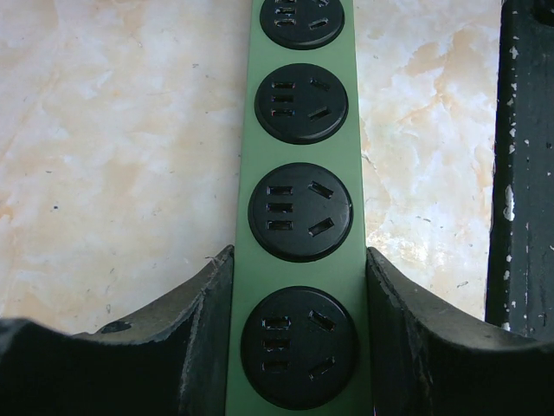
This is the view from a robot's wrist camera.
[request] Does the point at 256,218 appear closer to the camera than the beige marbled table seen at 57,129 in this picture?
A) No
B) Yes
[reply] B) Yes
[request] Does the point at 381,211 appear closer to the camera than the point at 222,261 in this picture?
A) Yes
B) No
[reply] B) No
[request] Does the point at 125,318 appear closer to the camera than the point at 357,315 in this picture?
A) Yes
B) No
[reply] A) Yes
